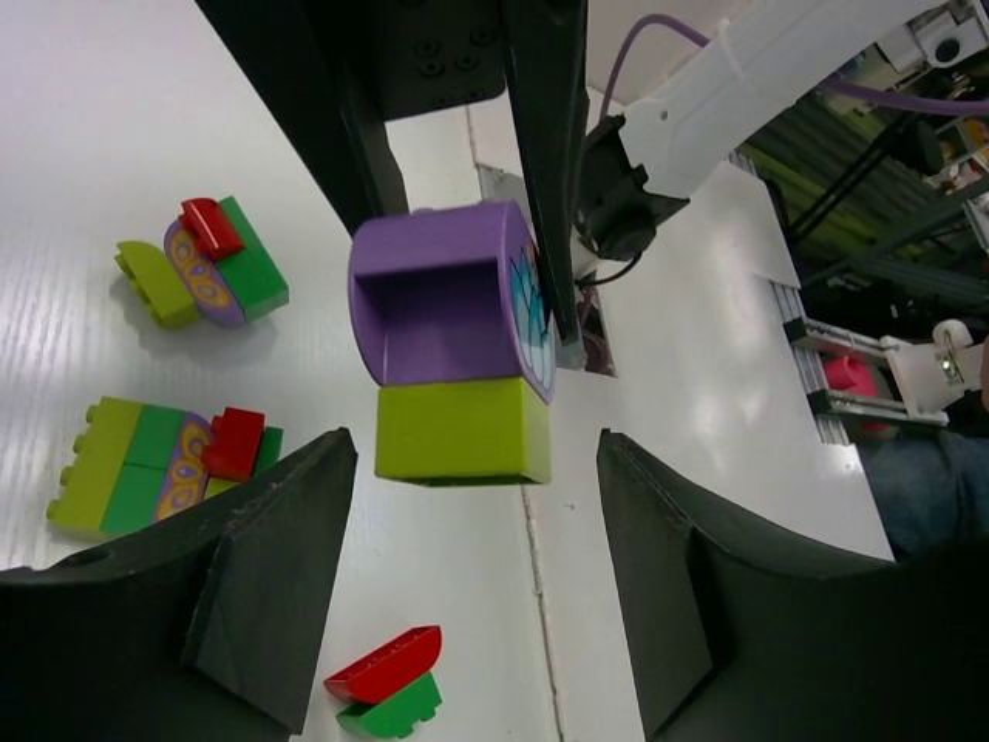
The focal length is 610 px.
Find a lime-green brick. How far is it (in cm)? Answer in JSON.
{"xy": [461, 432], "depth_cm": 12.1}
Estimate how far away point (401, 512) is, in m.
0.398
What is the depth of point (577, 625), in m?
0.444
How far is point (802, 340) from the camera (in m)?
0.841
